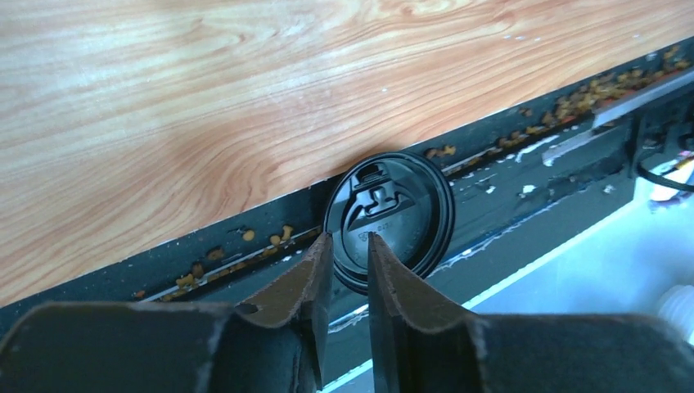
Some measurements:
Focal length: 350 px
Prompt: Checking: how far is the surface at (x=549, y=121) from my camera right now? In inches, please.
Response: Approximately 11.6in.

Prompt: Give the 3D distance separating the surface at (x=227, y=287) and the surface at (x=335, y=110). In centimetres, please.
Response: 11.6cm or so.

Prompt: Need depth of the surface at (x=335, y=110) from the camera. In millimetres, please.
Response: I'd say 189mm.

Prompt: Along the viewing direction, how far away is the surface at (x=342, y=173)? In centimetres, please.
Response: Around 20.5cm.

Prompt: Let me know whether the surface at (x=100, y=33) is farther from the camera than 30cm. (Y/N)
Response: N

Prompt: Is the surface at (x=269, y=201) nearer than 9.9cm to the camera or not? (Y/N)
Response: N

